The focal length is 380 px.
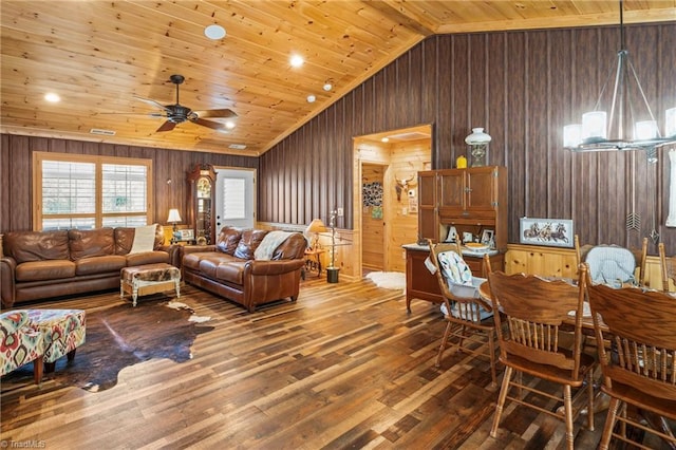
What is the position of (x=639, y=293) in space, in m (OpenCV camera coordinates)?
(1.40, 0.32, 1.76)

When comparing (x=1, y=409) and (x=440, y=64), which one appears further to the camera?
(x=440, y=64)

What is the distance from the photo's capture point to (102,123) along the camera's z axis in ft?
21.1

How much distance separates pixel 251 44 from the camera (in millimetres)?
5020

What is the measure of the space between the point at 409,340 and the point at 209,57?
14.4 ft

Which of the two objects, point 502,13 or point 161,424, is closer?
point 161,424

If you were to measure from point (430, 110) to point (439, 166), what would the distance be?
87cm

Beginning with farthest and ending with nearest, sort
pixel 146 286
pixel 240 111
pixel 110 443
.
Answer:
pixel 240 111, pixel 146 286, pixel 110 443

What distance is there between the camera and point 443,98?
5.47 metres

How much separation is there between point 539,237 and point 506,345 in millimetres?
2687

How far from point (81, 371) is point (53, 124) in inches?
189

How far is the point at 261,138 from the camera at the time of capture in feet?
27.6

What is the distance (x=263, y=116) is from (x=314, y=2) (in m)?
3.10

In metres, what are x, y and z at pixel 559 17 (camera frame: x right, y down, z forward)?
(2.54, -2.38, 4.36)

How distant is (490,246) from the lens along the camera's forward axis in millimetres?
4812

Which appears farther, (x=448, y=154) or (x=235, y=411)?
(x=448, y=154)

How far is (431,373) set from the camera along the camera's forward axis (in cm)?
322

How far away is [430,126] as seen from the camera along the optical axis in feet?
18.5

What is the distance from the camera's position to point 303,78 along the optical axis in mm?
6203

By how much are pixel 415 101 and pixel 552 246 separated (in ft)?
9.41

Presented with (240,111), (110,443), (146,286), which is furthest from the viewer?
(240,111)

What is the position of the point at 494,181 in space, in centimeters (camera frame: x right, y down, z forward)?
(189, -53, 458)

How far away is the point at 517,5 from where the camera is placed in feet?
14.1
